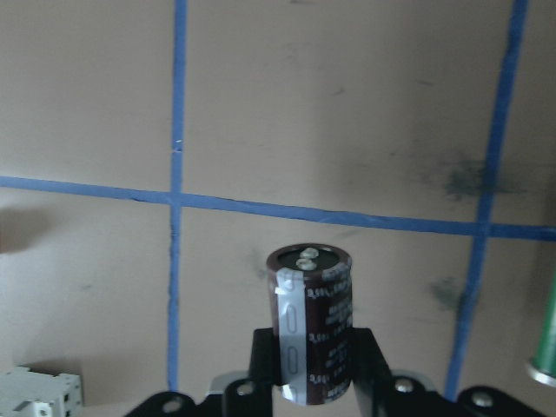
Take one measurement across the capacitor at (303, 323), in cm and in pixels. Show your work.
Real span ≈ 2.7 cm
Endpoints: (273, 324), (351, 323)
Apparent span = √((351 − 273)² + (324 − 323)²) = 78 px
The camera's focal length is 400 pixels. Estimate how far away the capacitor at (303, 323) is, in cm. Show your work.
Distance = focal length × real span ÷ apparent span = 400 × 2.7 ÷ 78 = 13.8 cm
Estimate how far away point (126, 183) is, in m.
0.344
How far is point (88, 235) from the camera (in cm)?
36.0
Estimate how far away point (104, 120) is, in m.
0.337
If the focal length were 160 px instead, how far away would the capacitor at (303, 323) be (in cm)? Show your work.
Distance = focal length × real span ÷ apparent span = 160 × 2.7 ÷ 78 = 5.5 cm
